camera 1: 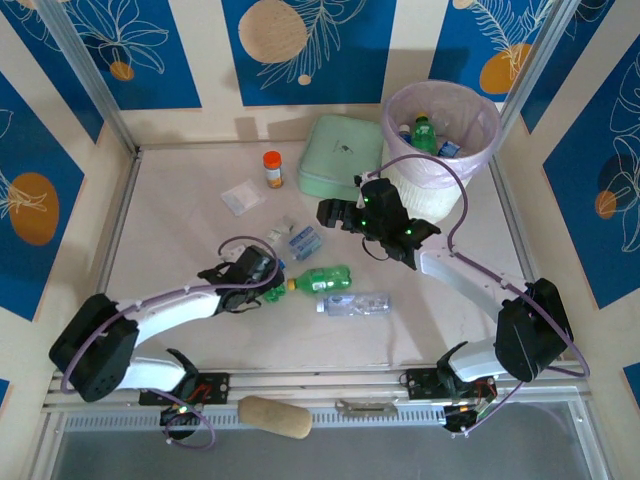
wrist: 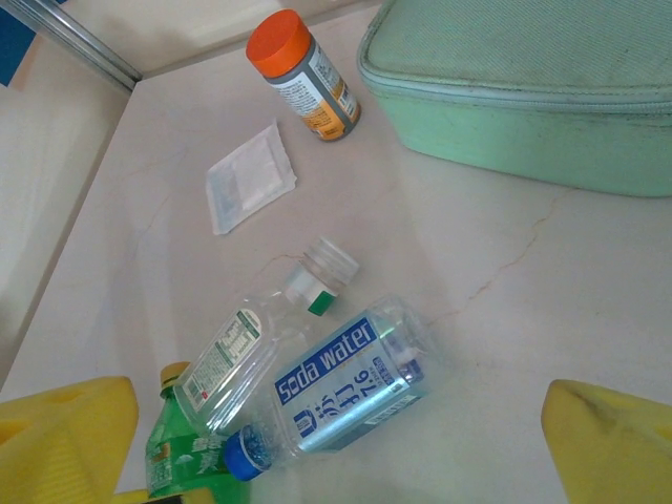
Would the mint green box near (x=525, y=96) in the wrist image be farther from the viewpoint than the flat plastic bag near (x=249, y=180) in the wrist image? No.
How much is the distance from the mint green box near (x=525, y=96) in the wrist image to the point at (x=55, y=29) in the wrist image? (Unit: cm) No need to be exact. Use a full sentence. The mint green box near (x=525, y=96) in the wrist image and the point at (x=55, y=29) in the wrist image are 71 cm apart.
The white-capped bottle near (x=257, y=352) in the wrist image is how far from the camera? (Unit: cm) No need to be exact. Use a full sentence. The z-distance from the camera to the white-capped bottle near (x=257, y=352) in the wrist image is 28 cm.
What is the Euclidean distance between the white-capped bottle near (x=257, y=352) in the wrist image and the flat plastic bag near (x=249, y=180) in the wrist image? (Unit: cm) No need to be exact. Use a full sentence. The direct distance between the white-capped bottle near (x=257, y=352) in the wrist image and the flat plastic bag near (x=249, y=180) in the wrist image works out to 21 cm.
